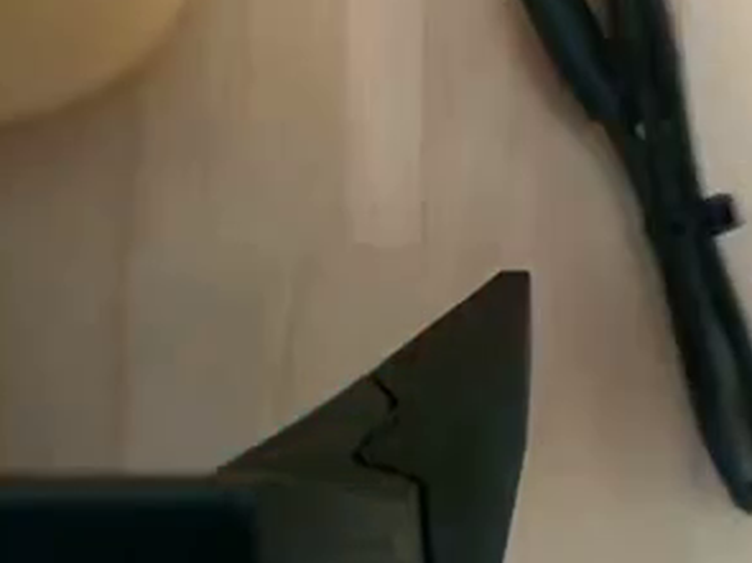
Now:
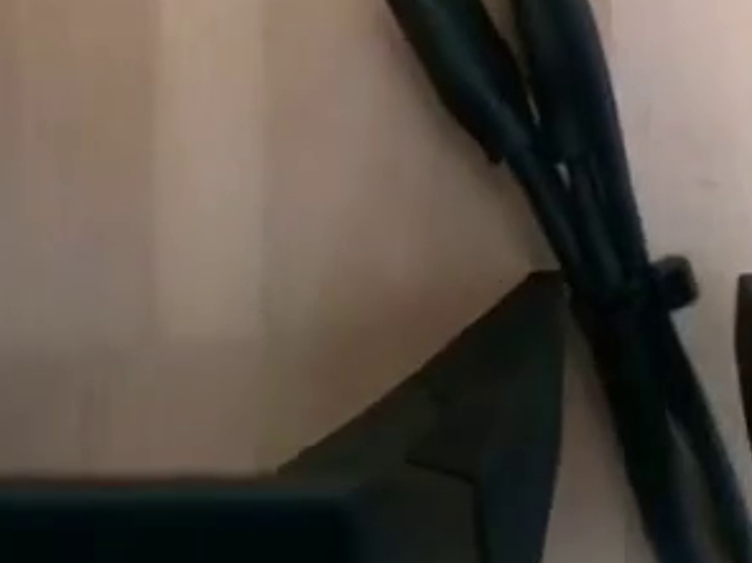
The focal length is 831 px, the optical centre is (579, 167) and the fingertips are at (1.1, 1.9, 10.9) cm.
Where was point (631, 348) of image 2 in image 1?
[688, 264]
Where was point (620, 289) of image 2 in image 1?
[681, 213]
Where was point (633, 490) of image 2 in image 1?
[686, 381]
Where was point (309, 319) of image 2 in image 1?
[453, 238]
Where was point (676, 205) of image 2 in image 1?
[730, 165]
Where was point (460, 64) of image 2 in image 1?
[570, 48]
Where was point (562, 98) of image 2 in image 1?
[642, 73]
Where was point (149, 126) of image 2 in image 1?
[341, 98]
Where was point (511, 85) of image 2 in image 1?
[606, 64]
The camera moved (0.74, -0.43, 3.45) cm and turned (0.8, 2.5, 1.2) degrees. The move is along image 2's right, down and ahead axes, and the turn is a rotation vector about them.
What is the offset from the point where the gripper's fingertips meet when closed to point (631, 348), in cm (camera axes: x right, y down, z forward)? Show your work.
Same point in image 1: (688, 264)
Lens distortion: small
With the camera's turn undone = (688, 264) rotated by (-0.8, -2.5, -1.2) degrees = (654, 273)
Disparity in y = 273 − 348 = -75 px
Pixels from centre = 273 − 167 = 106 px
Depth = (focal length × move down − pixels from centre × move ahead) ÷ disparity = (831 × (-0.43) − 106 × 3.45) ÷ (-75) = (-357.33 − 365.7) ÷ (-75) = -723.03 ÷ (-75) = 9.6 cm
Right of the camera = (x − centre x) × depth ÷ focal length = (631 − 579) × 9.6 ÷ 831 = 0.6 cm
Down from the camera = (y − centre y) × depth ÷ focal length = (348 − 167) × 9.6 ÷ 831 = 2.1 cm
Offset = (right, down, depth) − fingertips = (0.6, 2.1, 9.6) − (1.1, 1.9, 10.9) = (-0.5, 0.2, -1.3) cm
Would the fingertips close on that exact spot? yes
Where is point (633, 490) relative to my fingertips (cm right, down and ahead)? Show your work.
Same point in image 1: (686, 381)
Lens distortion: small
With the camera's turn undone = (686, 381) rotated by (-0.8, -2.5, -1.2) degrees = (654, 390)
Disparity in y = 390 − 490 = -100 px
Pixels from centre = 390 − 167 = 223 px
Depth = (focal length × move down − pixels from centre × move ahead) ÷ disparity = (831 × (-0.43) − 223 × 3.45) ÷ (-100) = (-357.33 − 769.35) ÷ (-100) = -1126.68 ÷ (-100) = 11.3 cm
Right of the camera = (x − centre x) × depth ÷ focal length = (633 − 579) × 11.3 ÷ 831 = 0.7 cm
Down from the camera = (y − centre y) × depth ÷ focal length = (490 − 167) × 11.3 ÷ 831 = 4.4 cm
Offset = (right, down, depth) − fingertips = (0.7, 4.4, 11.3) − (1.1, 1.9, 10.9) = (-0.4, 2.5, 0.4) cm
Would the fingertips close on that exact spot? no
